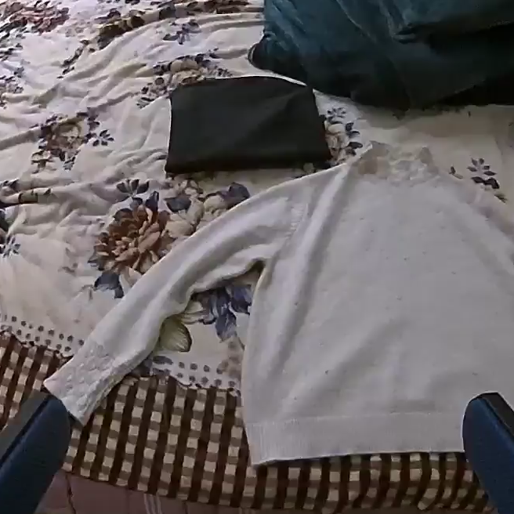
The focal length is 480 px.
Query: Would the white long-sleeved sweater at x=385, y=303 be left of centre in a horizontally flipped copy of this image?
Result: yes
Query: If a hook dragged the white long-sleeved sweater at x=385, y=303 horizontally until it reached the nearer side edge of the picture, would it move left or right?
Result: right
